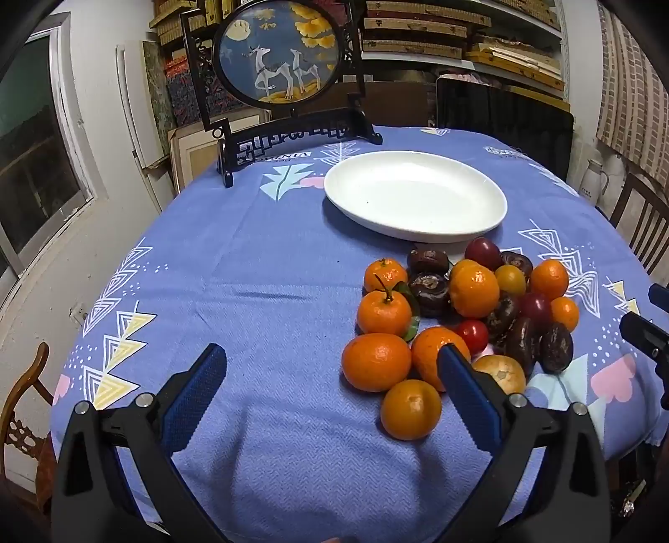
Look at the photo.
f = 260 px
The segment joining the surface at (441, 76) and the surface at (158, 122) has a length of 1647 millimetres.
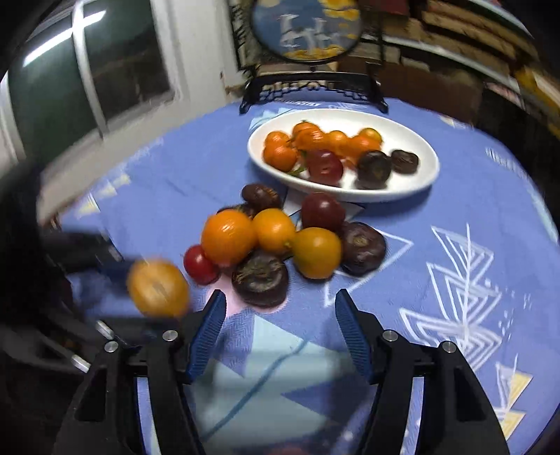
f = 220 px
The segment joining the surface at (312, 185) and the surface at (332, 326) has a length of 118 millimetres.
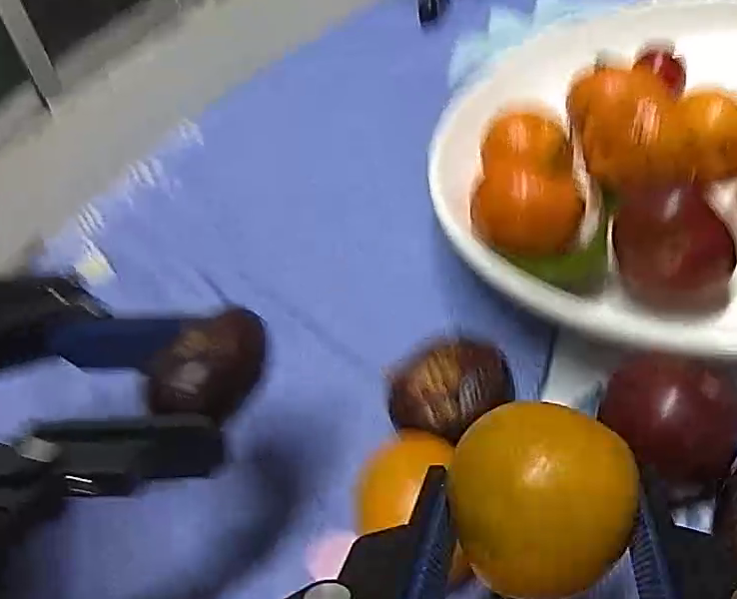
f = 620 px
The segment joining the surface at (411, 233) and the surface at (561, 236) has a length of 93 millimetres.
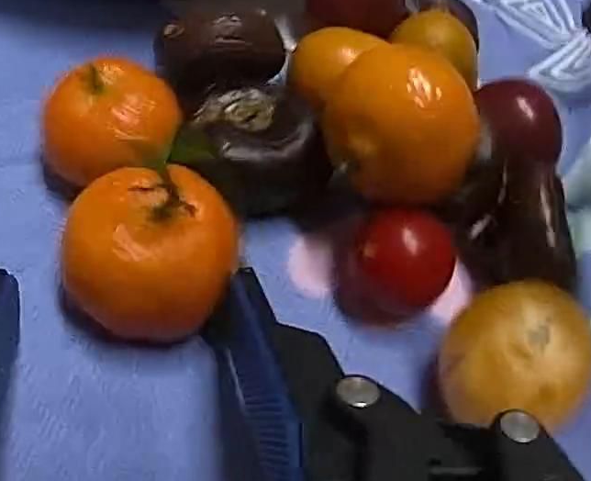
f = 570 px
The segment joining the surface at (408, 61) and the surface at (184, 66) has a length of 65 millimetres.
